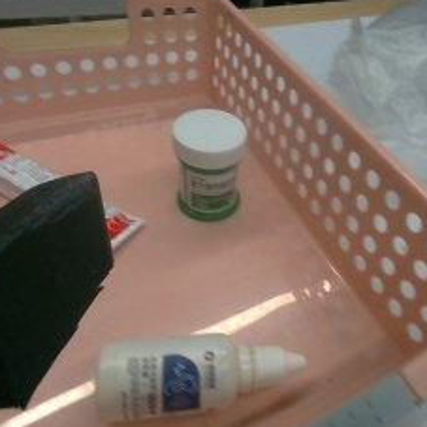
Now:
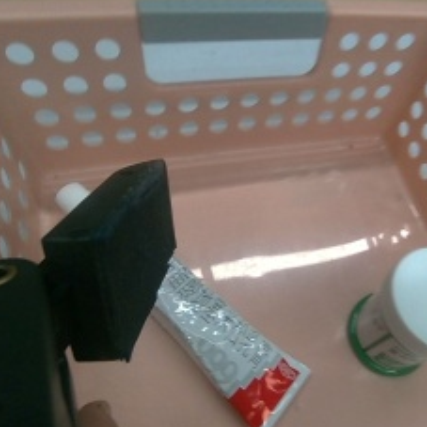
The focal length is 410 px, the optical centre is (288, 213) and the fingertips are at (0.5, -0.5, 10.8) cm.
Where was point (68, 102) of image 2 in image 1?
out of view
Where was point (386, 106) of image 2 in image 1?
[199, 67]
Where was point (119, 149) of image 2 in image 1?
out of view
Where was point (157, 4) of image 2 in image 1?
out of view
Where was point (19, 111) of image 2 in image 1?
out of view
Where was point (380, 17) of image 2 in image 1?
out of view
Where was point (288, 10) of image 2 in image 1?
out of view
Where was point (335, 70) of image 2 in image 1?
[146, 38]
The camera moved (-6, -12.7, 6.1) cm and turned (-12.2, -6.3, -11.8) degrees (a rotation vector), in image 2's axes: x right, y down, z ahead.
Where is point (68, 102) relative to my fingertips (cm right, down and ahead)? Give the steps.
Match in image 1: out of view, so can't triangulate
Estimated depth ≈ 17.2 cm
Right of the camera = (x − centre x) × depth ÷ focal length = (68 − 288) × 17.2 ÷ 410 = -9.2 cm
Down from the camera = (y − centre y) × depth ÷ focal length = (102 − 213) × 17.2 ÷ 410 = -4.7 cm
Offset = (right, down, depth) − fingertips = (-9.2, -4.7, 17.2) − (0.5, -0.5, 10.8) = (-9.7, -4.2, 6.4) cm
Between the fingers? no
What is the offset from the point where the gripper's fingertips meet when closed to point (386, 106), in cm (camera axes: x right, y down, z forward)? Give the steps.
Match in image 1: (199, 67)
Lens distortion: small
With the camera's turn undone = (199, 67) rotated by (12.2, 6.3, 11.8) degrees = (282, -50)
Shift in y = -50 − 106 = -156 px
Pixels from centre = -50 − 213 = -263 px
Depth = (focal length × move down − pixels from centre × move ahead) ÷ shift = (410 × (-12.7) − (-263) × 6.1) ÷ (-156) = (-5207 − (-1604.3)) ÷ (-156) = -3602.7 ÷ (-156) = 23.1 cm
Right of the camera = (x − centre x) × depth ÷ focal length = (386 − 288) × 23.1 ÷ 410 = 5.5 cm
Down from the camera = (y − centre y) × depth ÷ focal length = (106 − 213) × 23.1 ÷ 410 = -6.0 cm
Offset = (right, down, depth) − fingertips = (5.5, -6.0, 23.1) − (0.5, -0.5, 10.8) = (5.0, -5.5, 12.3) cm
Between the fingers? no
